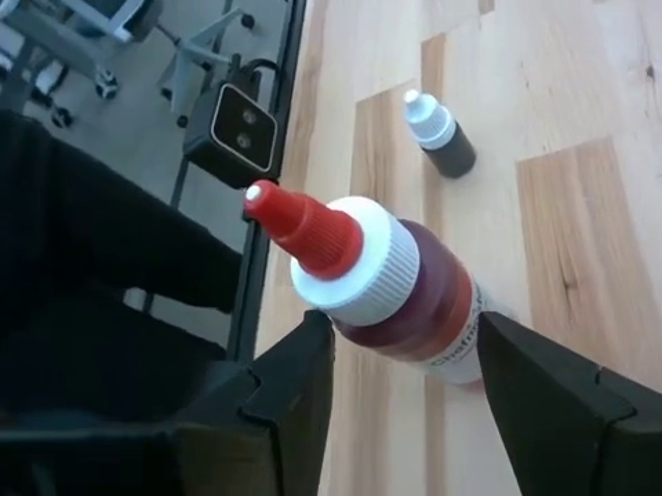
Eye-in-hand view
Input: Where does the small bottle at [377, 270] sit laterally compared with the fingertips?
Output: 0.8 centimeters left
